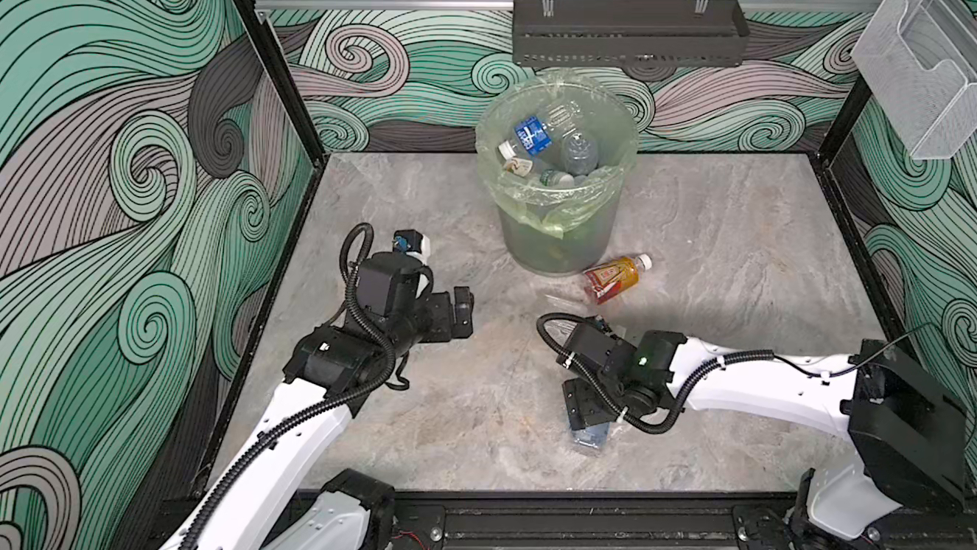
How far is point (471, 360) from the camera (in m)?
0.921
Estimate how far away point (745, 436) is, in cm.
84.3
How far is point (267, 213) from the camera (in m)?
1.070
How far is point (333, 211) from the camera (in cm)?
113.3
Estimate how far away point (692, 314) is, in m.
0.991
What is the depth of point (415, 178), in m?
1.190
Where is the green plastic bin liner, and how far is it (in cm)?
(609, 113), 94.4 cm
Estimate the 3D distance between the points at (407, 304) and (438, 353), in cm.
37.1
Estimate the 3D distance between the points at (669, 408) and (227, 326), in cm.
77.7
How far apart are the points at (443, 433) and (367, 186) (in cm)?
57.0
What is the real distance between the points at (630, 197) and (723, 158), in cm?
25.4
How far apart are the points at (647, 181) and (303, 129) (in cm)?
77.2
